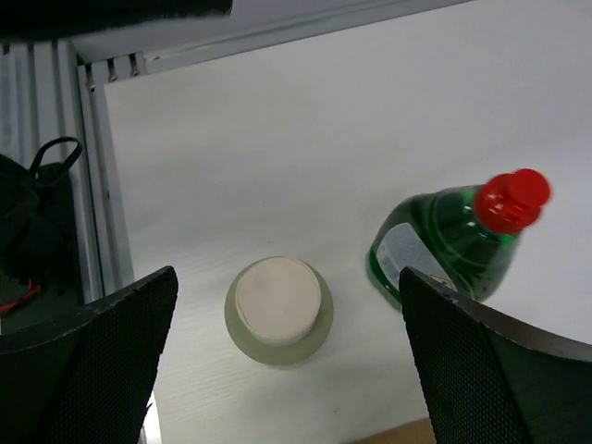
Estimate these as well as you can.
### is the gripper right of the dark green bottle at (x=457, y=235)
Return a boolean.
False

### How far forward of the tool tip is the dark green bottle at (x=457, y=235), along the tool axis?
4.5 centimeters

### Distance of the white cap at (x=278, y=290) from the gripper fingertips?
5.0 centimeters

